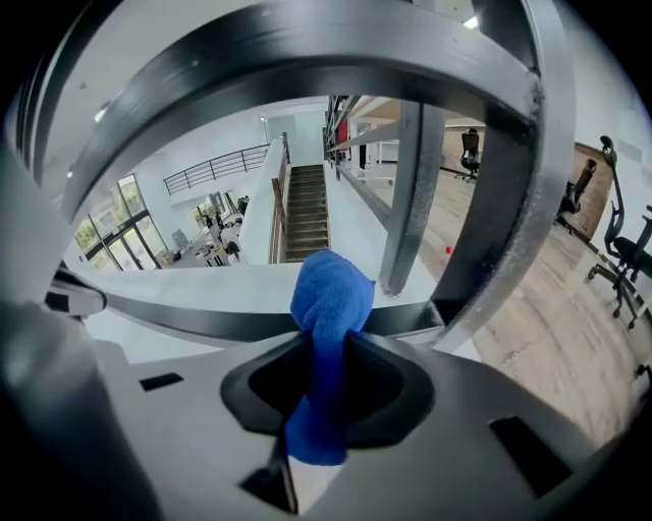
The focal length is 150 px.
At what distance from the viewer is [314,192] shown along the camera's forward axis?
4575 millimetres

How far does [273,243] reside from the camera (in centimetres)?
344.7

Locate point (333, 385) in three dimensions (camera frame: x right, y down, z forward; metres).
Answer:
(0.004, 0.114, 0.110)

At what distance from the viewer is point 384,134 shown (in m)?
0.26

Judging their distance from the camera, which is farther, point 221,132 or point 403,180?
point 221,132

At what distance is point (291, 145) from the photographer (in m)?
5.91

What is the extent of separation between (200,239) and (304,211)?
678.0 cm

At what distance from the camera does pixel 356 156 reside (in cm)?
140.2

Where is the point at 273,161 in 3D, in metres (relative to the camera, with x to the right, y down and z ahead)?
(-1.497, -2.541, 3.677)

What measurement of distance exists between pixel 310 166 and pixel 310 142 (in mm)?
2024

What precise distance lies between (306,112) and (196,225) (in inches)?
319.23

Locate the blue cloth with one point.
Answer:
(329, 294)

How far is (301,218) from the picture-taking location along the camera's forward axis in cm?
429.9

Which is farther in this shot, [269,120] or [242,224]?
[269,120]

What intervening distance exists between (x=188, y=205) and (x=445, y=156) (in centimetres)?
1170.6

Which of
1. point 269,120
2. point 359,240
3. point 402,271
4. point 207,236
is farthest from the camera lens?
point 207,236

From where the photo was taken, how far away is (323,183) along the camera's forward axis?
4.67 meters

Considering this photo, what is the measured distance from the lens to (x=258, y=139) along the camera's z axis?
4.74m
